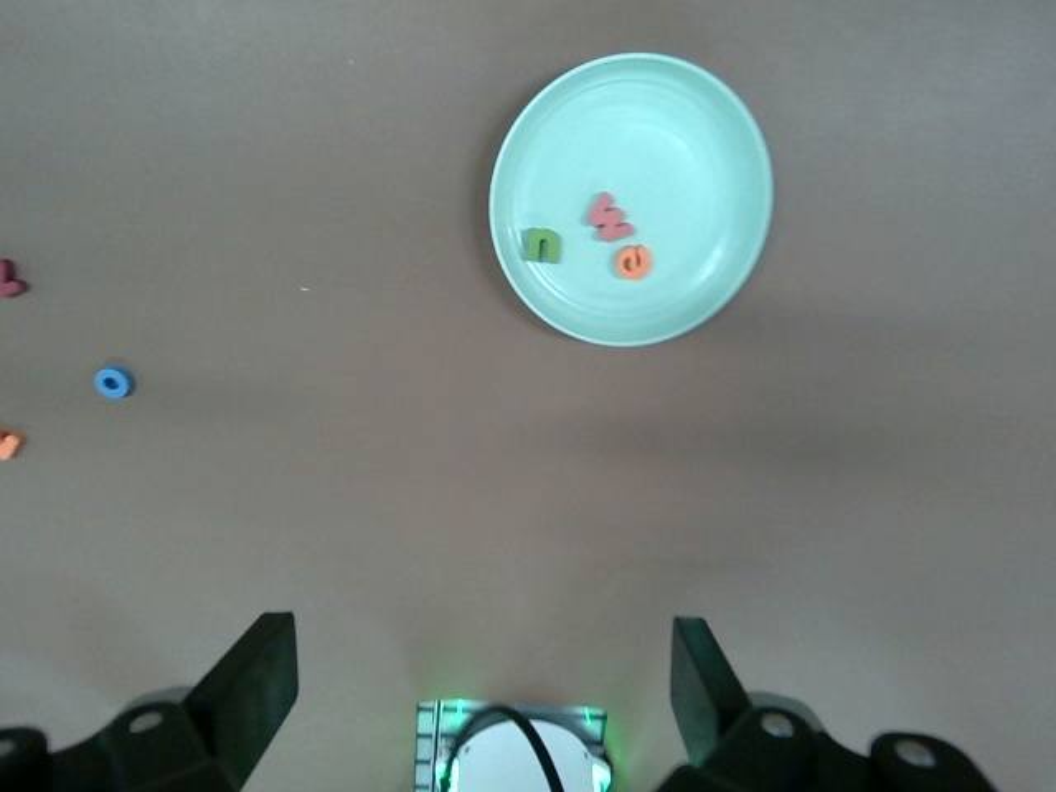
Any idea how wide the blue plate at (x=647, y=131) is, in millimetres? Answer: Around 196 mm, I'd say.
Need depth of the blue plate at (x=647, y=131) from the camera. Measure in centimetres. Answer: That's 44.6 cm.
